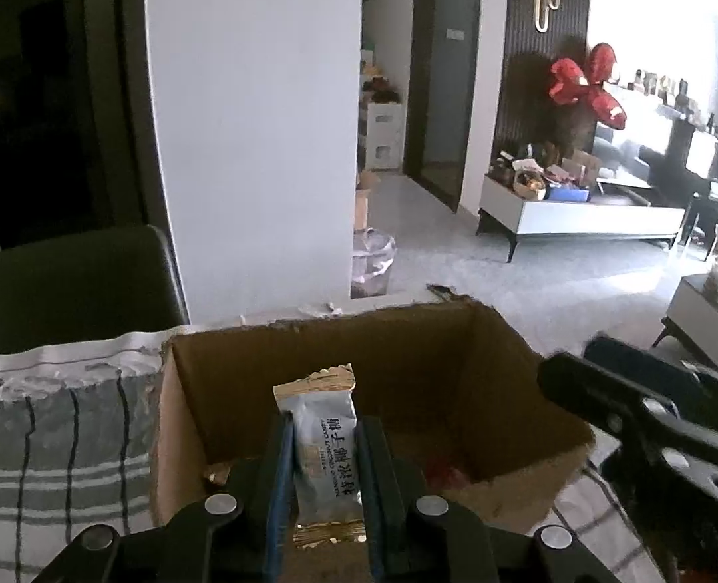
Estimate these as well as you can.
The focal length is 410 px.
> the checked tablecloth near <30, 471> further than 10 cm from cam
Reply YES or NO.
YES.
> How far back is the open cardboard box near <463, 338> relative to the spot at pixel <479, 493>, as seen by the camera (cm)? Tell me briefly.
Something like 14.7 cm.
> In this picture, how far from the camera is the white candy packet near <321, 412> (cm)? Tell me briefly.
It's roughly 11.9 cm from the lens.
> What distance is there between the open cardboard box near <463, 338> and the checked tablecloth near <30, 471> (cm)? Tell me briefly.
Somewhere around 42.5 cm.
> Looking at this photo, what's the depth of the spot at pixel <416, 54> (cm)? Tell me briefly.
Close to 284.4 cm.
